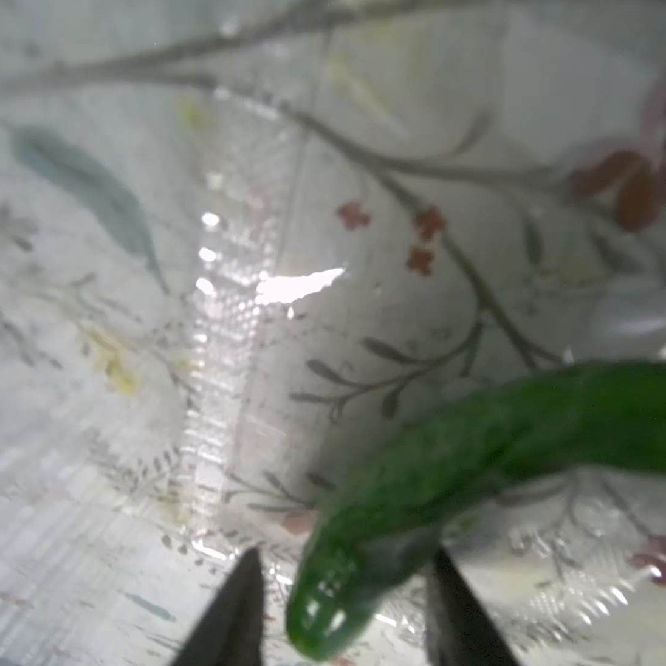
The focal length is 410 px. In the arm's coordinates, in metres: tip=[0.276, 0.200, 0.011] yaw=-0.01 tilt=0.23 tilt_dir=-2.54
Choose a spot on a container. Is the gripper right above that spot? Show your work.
Container: at (225, 358)
Going straight down, the gripper lands at: (350, 570)
Error right in the image ≈ -0.024 m
Error up in the image ≈ 0.051 m
Image right, in the arm's axes = (cos(yaw), sin(yaw)) = (cos(-0.01), sin(-0.01)) = (1.000, -0.010)
Image up, in the arm's axes = (-sin(yaw), cos(yaw)) = (0.010, 1.000)
Move = error right × image right + error up × image up = -0.024 × (1.000, -0.010) + 0.051 × (0.010, 1.000) = (-0.023, 0.051) m
Goal = tip + move = (0.276, 0.200) + (-0.023, 0.051) = (0.253, 0.251) m
Distance to move = √((-0.023)² + 0.051²) = 0.056 m
Lined up (within 0.02 m)? 0.056 ≥ 0.02, so no
